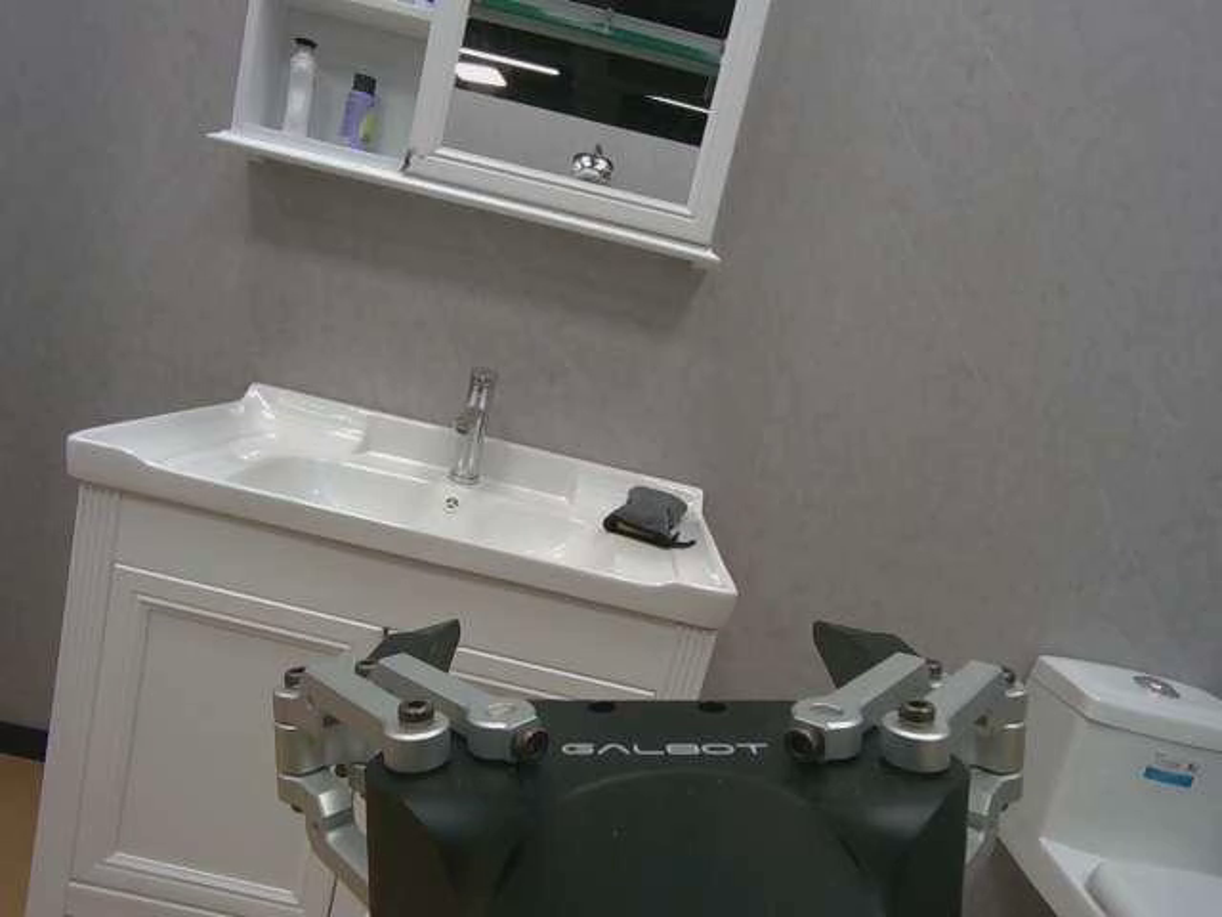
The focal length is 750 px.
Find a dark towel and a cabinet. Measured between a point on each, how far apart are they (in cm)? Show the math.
Dark towel: pixel (650, 512), depth ≈ 118.3 cm
Cabinet: pixel (436, 96), depth ≈ 111.5 cm
Gap in the image plane ≈ 71.0 cm
Depth gap = 118.3 - 111.5 = 6.8 cm
Total distance = √(gap in the image plane² + depth gap²) = √(71.0² + 6.8²) = 71.3 cm
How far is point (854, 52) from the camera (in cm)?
118.7
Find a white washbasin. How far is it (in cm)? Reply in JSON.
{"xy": [174, 457], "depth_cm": 94.4}
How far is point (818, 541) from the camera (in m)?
1.334
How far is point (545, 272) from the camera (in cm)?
126.5
